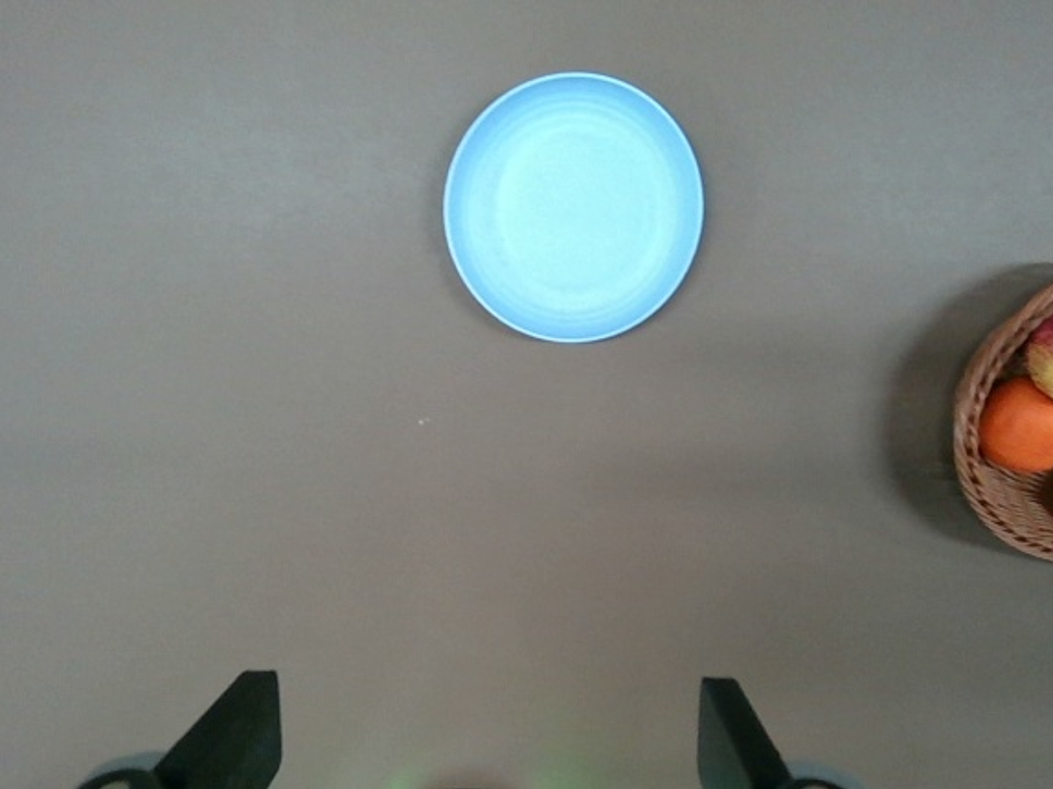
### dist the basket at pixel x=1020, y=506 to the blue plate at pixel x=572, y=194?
The distance of the basket at pixel x=1020, y=506 from the blue plate at pixel x=572, y=194 is about 46.2 cm.

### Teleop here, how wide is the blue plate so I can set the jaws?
To fit around the blue plate, the fingers should spread 19.8 cm.

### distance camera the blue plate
The range from the camera to the blue plate is 56.2 cm.

